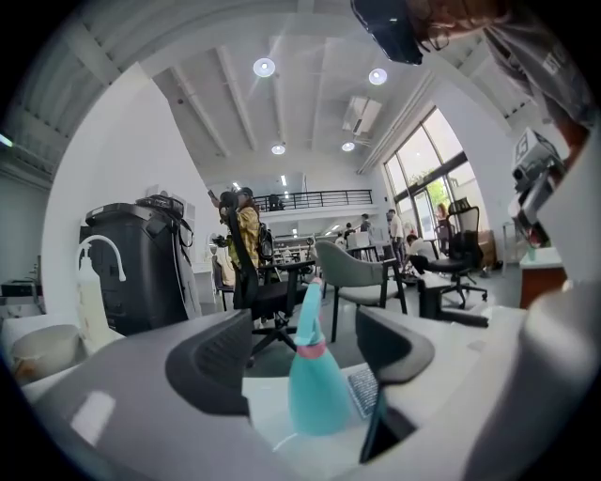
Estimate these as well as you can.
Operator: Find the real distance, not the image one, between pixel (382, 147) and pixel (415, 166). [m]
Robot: roughly 1.598 metres
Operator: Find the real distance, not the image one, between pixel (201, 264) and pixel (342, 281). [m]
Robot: roughly 2.411 metres
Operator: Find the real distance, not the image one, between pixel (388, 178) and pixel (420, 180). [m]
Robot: roughly 1.844 metres
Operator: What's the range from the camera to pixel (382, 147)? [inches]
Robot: Depth: 189.7 inches.
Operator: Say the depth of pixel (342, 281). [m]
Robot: The depth is 0.745 metres.
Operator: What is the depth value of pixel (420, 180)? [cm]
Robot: It's roughly 387.7 centimetres from the lens.
